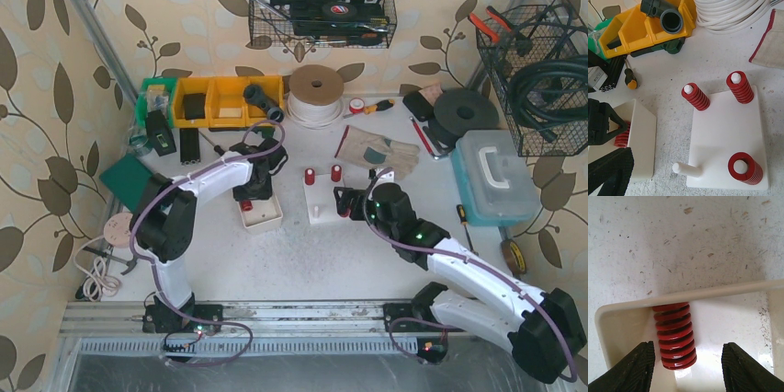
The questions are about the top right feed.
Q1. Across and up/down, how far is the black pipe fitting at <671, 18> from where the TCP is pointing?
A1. Left: 3.7in / up: 2.8in.

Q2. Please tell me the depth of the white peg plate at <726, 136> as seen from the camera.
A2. 10.0in.

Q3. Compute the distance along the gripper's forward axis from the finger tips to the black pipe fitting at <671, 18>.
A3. 15.3in.

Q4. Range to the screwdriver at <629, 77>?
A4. 17.8in.

